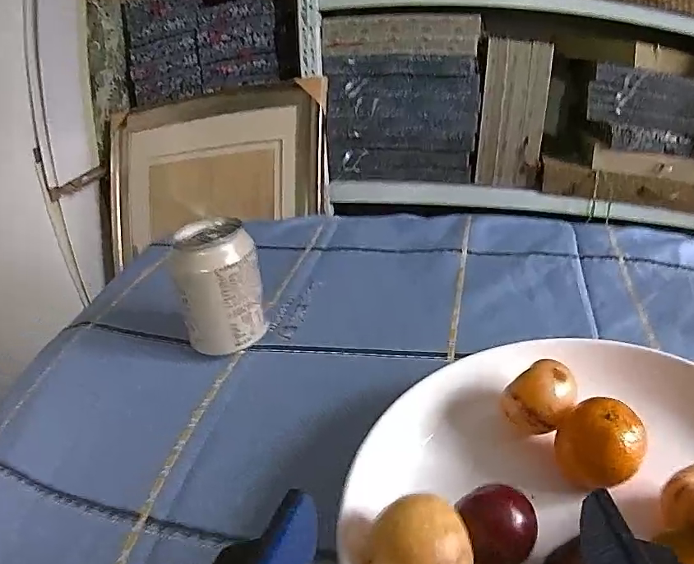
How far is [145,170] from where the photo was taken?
1324 millimetres

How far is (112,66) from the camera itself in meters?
1.334

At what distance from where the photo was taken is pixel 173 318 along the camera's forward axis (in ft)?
1.388

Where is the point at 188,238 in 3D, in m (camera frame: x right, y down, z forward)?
(-0.115, -0.034, 0.355)

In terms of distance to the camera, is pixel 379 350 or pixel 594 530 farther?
pixel 379 350

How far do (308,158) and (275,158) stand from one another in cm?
8.5

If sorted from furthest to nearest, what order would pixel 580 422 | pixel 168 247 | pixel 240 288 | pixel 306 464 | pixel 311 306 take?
pixel 168 247
pixel 311 306
pixel 240 288
pixel 306 464
pixel 580 422

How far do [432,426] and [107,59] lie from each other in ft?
4.997

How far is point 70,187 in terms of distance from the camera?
4.197 feet

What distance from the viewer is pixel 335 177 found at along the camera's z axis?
53.39 inches

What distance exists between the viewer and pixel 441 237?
51.2 cm

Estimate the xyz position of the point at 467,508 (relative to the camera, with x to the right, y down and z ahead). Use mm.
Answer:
(47, 91, 185)

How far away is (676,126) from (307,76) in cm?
91.9

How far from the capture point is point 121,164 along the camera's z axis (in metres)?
1.339

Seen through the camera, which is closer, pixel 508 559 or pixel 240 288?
pixel 508 559

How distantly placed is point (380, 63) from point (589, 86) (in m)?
0.512

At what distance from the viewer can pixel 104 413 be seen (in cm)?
32.3
